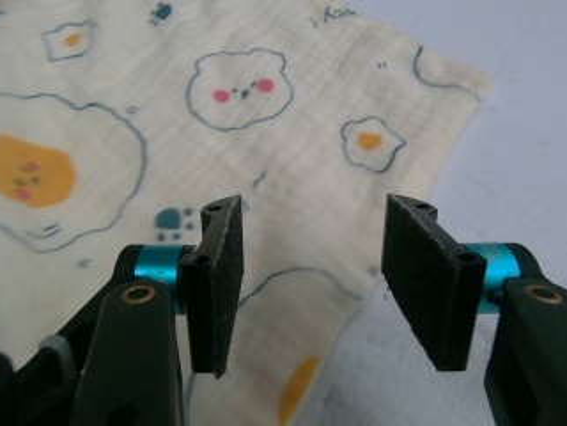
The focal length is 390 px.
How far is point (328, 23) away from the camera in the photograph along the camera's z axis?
8.10 inches

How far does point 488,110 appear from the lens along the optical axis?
0.572ft

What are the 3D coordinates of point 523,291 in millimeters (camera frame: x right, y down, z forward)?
(42, 14, 68)

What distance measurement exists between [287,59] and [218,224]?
0.131m

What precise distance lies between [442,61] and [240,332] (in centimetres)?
16.2

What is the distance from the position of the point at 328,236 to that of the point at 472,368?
6.0cm

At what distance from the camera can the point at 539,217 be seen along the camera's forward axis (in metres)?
0.146

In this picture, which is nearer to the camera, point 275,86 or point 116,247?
point 116,247

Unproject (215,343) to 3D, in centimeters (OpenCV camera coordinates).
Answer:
(-1.3, 2.5, 7.4)

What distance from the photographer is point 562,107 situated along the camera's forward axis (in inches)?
6.95

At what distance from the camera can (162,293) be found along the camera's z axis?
0.066 m

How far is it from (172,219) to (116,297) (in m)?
0.080

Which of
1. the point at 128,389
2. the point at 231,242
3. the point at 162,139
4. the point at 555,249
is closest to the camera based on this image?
the point at 128,389

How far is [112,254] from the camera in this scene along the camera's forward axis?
0.134 metres

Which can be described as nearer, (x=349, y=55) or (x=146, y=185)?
(x=146, y=185)

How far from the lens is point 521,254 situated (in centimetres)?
7.8

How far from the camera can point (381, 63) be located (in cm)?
19.0

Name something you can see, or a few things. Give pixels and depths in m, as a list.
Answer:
- cloth [75, 134]: 0.163 m
